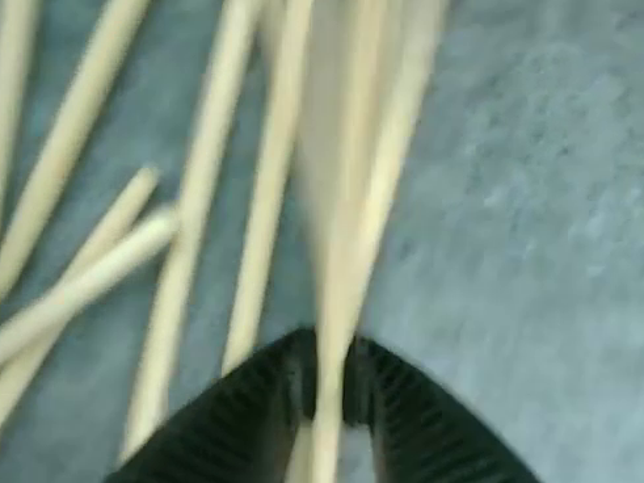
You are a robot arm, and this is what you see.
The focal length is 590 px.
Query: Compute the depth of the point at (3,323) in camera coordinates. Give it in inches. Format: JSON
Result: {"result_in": 5.3}
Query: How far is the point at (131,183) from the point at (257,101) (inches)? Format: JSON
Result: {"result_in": 1.3}
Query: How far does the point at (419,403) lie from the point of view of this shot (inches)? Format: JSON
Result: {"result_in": 4.0}
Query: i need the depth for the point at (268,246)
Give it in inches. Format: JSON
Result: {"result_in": 5.2}
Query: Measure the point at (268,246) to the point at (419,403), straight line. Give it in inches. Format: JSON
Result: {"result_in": 1.9}
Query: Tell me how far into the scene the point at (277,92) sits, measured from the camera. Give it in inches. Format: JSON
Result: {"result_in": 5.0}
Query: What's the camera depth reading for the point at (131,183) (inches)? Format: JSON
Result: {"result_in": 5.1}
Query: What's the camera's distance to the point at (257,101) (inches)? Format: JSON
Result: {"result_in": 5.1}
